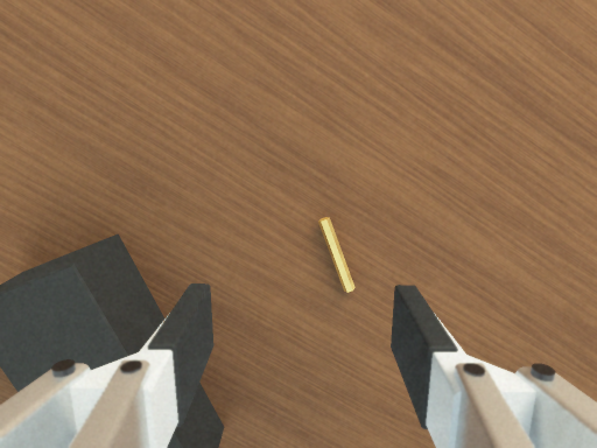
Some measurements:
(1) How much should the claw move across and up or down to aim at the driver bit?
Solution: right by 0.015 meters, up by 0.008 meters
(2) From the jaws, how far left or right is the box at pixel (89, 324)?
Solution: left by 0.083 meters
(3) How much do the fingers need to go left or right to get in line with pixel (220, 410)?
Solution: left by 0.043 meters
(4) What's the approach distance from the fingertips to the driver bit?
Solution: 0.042 meters
(5) Move the jaws to point at pixel (175, 41): how far each way?
Solution: left by 0.051 meters, up by 0.097 meters
(6) Is pixel (93, 127) left or right of the robot hand?
Solution: left
(7) tcp to pixel (93, 127) along the approach axis, how far
Solution: 0.048 meters
(8) How far away along the pointing direction is the box from the gripper fingertips?
Solution: 0.013 meters
